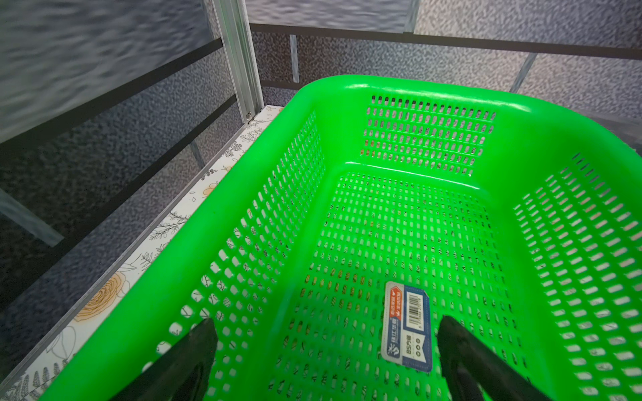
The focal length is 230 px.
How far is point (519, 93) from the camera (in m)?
0.34
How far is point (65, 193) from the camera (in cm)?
20.5
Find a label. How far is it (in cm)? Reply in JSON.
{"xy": [406, 340], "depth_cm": 16.4}
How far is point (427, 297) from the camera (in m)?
0.18
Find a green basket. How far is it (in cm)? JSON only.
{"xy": [466, 194], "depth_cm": 25.8}
